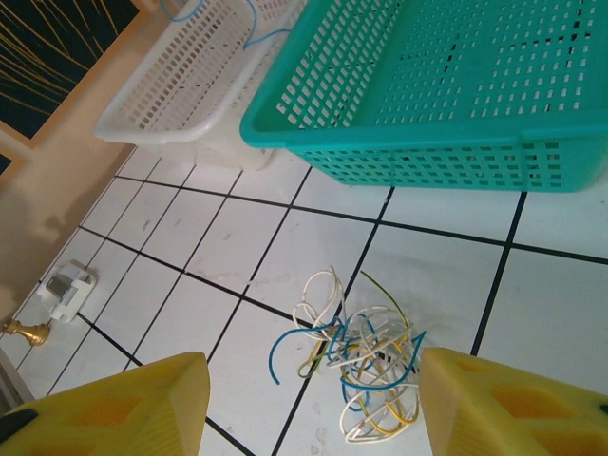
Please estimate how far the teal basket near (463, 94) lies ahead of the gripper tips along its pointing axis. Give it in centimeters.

The forward offset of the teal basket near (463, 94) from the gripper's fingertips along the gripper's pointing direction is 28.4 cm.

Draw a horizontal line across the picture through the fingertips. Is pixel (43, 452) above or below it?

In the picture, pixel (43, 452) is below the fingertips.

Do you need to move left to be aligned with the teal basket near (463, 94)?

No

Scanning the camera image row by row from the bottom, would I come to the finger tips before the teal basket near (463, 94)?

Yes.

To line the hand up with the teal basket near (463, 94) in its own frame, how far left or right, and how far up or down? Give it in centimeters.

To line the gripper up with the teal basket near (463, 94) in its own frame, it should move 13.9 cm to the right and 3.4 cm up.

